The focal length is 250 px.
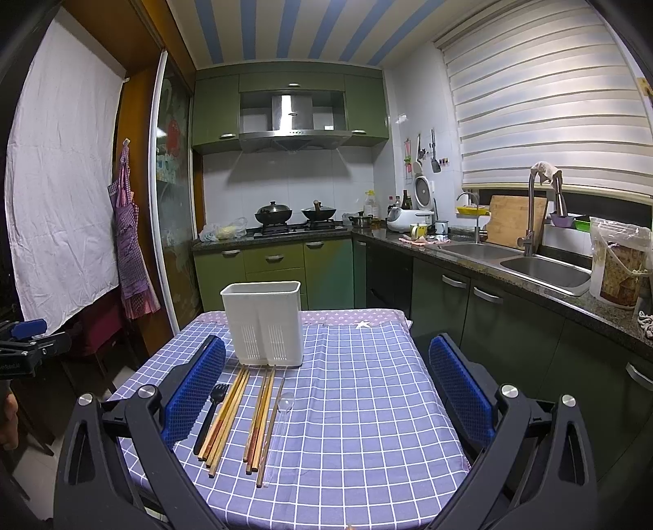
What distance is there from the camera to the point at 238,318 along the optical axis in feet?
1.46

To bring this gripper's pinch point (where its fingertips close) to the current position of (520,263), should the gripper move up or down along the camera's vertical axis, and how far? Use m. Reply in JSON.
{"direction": "up", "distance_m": 0.060}

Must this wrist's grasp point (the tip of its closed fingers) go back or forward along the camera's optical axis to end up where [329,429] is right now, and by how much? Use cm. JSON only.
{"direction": "forward", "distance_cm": 18.2}

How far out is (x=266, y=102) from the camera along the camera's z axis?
79.31 inches

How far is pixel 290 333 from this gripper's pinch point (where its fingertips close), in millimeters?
338

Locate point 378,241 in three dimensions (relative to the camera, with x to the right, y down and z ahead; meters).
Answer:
(0.340, -0.175, 1.546)

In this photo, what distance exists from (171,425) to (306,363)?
0.44m

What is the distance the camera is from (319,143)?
2.15 metres

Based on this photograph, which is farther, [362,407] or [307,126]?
[307,126]

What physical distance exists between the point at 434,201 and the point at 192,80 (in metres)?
2.25

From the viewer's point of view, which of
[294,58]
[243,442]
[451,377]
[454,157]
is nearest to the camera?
[451,377]

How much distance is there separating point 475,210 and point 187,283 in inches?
81.12

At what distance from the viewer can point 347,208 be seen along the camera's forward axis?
100.45 inches

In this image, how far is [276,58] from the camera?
1.65 meters

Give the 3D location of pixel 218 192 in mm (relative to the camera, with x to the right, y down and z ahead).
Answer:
(-1022, -754, 2221)

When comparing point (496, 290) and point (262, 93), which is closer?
point (496, 290)

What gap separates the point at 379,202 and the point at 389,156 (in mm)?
501

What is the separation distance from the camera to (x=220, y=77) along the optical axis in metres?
1.61

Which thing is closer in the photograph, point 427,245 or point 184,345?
point 184,345

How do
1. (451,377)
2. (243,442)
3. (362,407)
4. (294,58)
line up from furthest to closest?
(294,58)
(362,407)
(243,442)
(451,377)

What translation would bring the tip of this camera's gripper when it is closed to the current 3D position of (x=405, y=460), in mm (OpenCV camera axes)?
(103, 208, 112)

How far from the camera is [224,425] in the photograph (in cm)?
30.8

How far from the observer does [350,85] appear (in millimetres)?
1883

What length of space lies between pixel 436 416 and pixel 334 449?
160 mm

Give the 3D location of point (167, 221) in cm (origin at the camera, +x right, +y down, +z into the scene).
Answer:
(-101.5, -31.0, 139.1)

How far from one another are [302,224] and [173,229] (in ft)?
4.23

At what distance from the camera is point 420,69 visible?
149.7 centimetres
